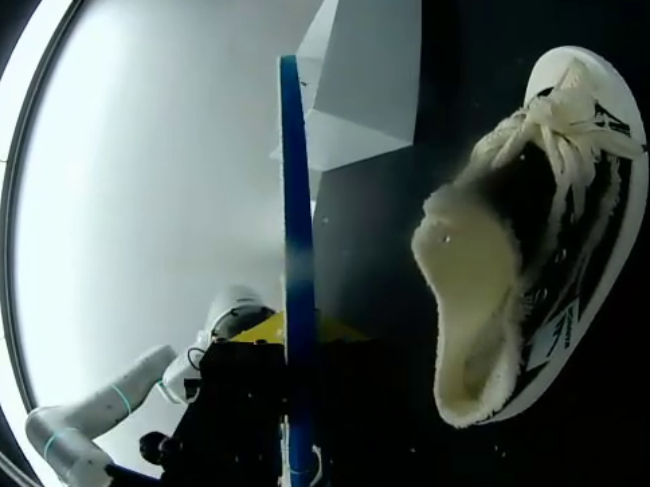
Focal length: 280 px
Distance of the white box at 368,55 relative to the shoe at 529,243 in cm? ~32.6 centimetres
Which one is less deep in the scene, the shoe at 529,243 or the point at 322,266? The shoe at 529,243 is closest.
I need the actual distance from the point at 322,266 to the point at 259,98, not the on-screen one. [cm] About 125.0 centimetres apart.
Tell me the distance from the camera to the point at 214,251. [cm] That's 148.3 centimetres.
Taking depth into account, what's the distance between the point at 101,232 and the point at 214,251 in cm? I'd say 70.9 centimetres.
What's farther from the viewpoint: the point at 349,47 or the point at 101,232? The point at 101,232, I'd say.
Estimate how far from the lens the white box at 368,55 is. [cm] Roughly 30.5 centimetres.
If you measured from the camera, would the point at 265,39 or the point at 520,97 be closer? The point at 520,97 is closest.
